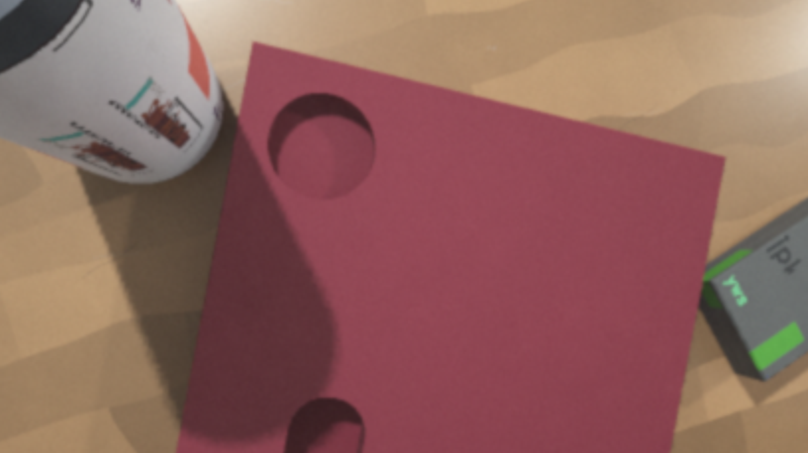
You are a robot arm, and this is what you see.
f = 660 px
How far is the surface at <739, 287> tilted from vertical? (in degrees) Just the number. 90
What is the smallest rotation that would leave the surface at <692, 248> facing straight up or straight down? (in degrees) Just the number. 0
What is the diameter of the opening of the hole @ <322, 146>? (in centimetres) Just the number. 3
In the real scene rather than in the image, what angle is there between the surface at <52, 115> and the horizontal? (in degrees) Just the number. 90
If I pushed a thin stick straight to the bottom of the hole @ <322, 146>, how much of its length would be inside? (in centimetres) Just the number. 1
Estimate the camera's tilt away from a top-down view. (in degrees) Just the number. 8
